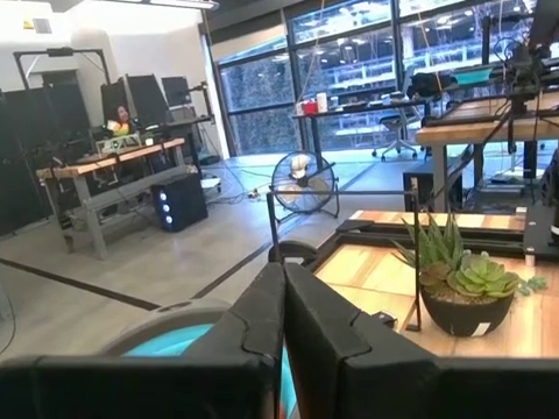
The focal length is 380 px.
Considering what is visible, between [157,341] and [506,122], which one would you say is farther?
[506,122]

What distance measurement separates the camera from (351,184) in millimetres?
3845

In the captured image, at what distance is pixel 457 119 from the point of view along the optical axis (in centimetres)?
193.8

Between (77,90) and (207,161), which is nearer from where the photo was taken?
(77,90)

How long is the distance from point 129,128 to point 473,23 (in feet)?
11.436

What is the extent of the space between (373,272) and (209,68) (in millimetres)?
5317

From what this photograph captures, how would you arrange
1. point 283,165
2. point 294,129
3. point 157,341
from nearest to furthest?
1. point 157,341
2. point 283,165
3. point 294,129

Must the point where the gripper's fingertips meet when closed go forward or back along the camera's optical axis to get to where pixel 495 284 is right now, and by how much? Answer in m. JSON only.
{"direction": "forward", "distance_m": 0.325}

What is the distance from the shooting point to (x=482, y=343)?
1.458ft

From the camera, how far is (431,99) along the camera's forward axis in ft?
10.585

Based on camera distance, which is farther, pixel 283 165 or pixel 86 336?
pixel 283 165

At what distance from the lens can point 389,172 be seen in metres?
3.946

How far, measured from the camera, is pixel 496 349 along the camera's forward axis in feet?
1.416

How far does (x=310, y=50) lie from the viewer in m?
4.669

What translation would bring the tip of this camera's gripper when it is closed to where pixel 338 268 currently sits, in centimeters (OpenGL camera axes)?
(10.0, -8.3, -56.0)

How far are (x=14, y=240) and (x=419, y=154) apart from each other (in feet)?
15.046

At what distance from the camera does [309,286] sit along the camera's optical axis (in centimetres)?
8.7

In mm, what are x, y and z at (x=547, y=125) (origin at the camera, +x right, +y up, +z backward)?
(1055, 332, -1553)

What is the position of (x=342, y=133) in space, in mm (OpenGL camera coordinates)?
(744, 903, -4541)

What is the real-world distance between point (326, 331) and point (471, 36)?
4.498 metres

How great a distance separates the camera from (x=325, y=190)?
10.774 ft

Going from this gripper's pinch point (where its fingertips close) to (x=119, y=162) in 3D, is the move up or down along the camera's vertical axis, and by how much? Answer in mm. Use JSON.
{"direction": "up", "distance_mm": 429}

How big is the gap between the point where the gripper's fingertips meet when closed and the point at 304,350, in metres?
0.033

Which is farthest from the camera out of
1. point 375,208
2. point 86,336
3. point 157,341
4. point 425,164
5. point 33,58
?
point 33,58

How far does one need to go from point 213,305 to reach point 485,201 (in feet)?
8.118

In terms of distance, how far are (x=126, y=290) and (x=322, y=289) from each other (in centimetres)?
274.9

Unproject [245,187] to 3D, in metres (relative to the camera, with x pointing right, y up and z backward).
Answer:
(-0.402, 0.248, -4.356)
